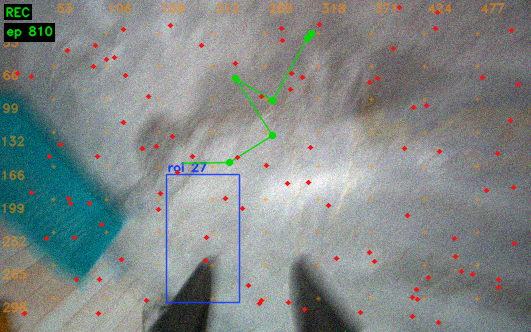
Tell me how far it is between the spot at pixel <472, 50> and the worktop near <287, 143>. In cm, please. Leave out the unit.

9.7

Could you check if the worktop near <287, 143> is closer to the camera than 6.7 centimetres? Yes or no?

no

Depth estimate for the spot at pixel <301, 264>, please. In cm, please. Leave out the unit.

8.8

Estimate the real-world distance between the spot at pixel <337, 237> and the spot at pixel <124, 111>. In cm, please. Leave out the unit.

24.6

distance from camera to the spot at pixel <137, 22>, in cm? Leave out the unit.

14.3

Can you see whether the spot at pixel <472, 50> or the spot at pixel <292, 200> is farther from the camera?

spot at pixel <292, 200>

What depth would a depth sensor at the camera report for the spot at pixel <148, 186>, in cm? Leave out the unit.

26.3

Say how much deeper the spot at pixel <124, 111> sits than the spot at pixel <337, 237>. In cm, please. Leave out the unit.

4.1

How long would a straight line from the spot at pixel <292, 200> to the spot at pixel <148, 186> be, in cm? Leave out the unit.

21.0

